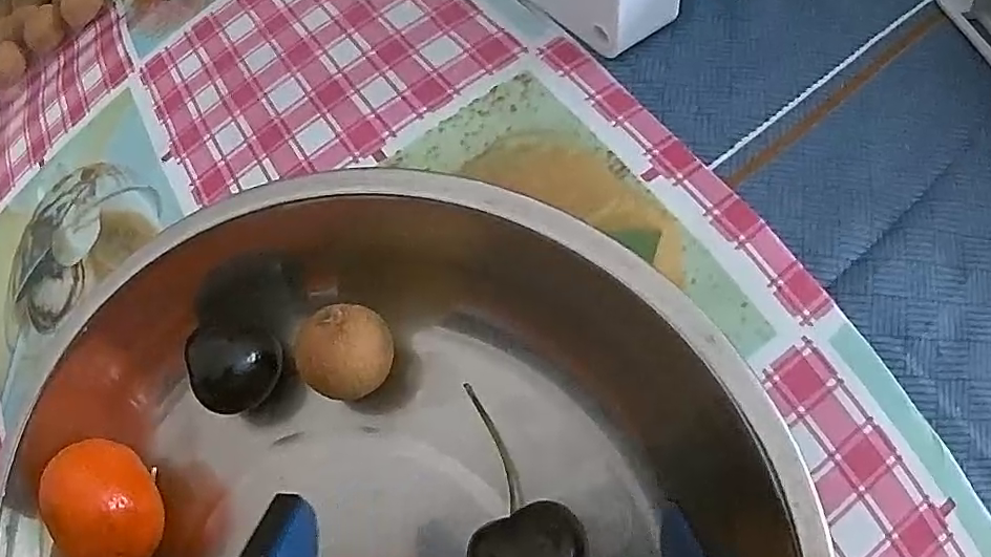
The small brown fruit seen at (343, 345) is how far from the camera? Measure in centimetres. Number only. 15.4
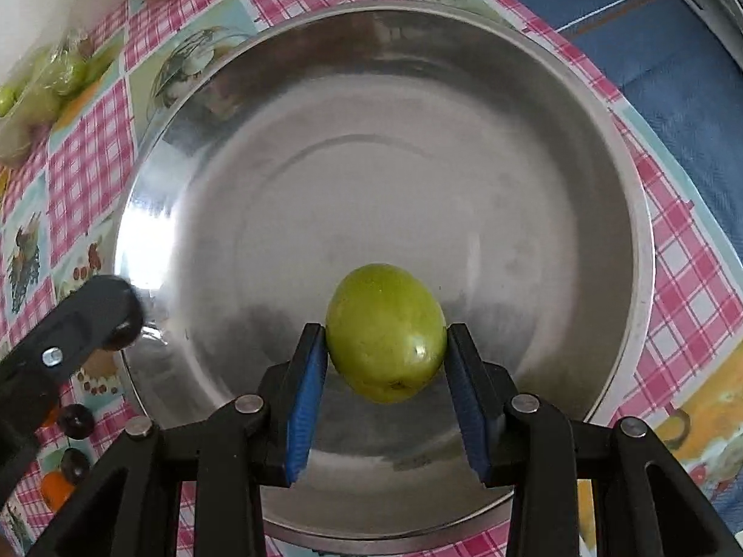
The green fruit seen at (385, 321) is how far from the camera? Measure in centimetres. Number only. 10.4
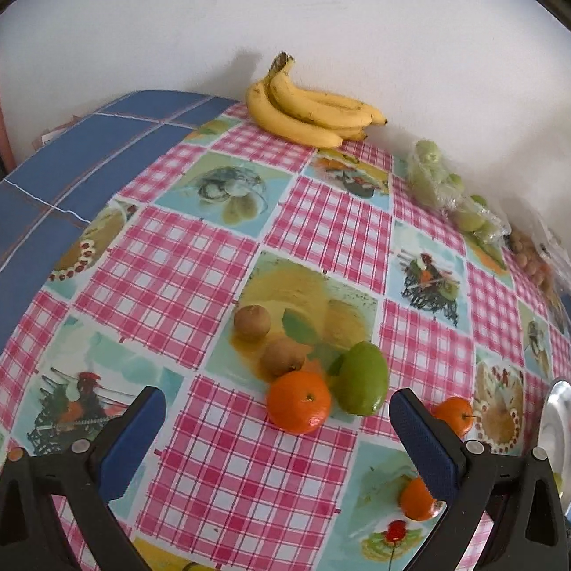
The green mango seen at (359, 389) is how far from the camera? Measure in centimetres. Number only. 16.0
